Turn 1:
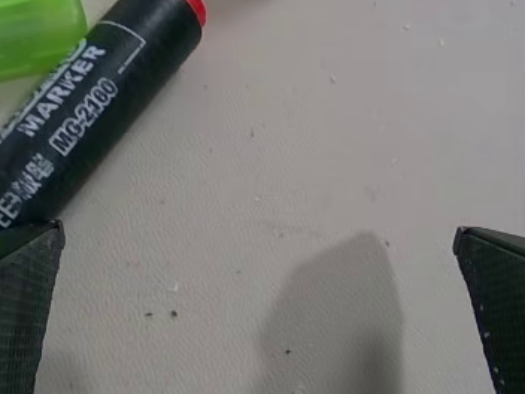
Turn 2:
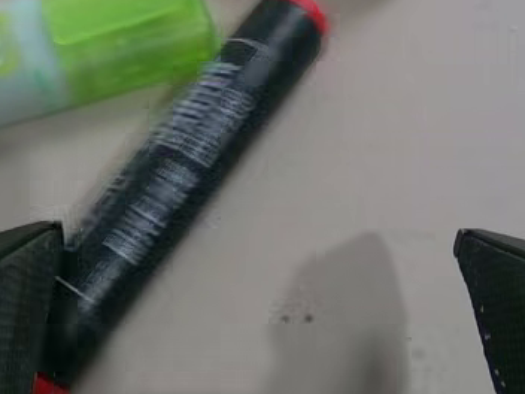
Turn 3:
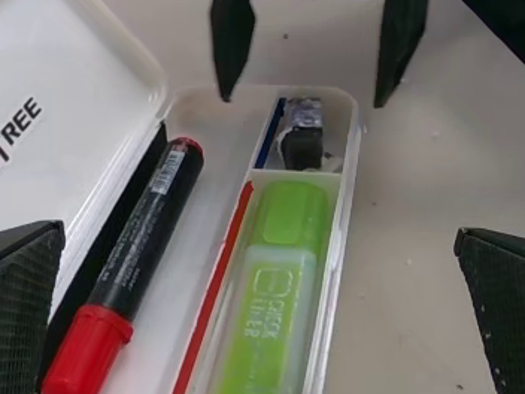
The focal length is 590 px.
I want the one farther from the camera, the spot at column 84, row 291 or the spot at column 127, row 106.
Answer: The spot at column 127, row 106
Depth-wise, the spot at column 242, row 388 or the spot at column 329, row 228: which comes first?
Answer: The spot at column 242, row 388
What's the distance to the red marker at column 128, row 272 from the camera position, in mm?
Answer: ~200mm
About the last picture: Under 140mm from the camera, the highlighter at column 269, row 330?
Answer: No
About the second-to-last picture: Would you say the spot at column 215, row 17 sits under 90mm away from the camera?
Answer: No
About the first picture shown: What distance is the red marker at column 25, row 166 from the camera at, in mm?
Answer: ~99mm
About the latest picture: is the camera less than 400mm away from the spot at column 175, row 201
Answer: Yes
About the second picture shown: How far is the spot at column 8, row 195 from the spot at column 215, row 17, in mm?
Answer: ~62mm
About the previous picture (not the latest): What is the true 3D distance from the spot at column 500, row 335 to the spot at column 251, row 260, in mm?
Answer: ~47mm
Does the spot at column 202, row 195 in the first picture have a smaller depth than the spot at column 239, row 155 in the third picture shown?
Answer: Yes
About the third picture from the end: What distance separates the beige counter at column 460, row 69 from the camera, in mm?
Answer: ~138mm
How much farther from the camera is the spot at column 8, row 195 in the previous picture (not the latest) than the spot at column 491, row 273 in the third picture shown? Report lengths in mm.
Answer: 22mm
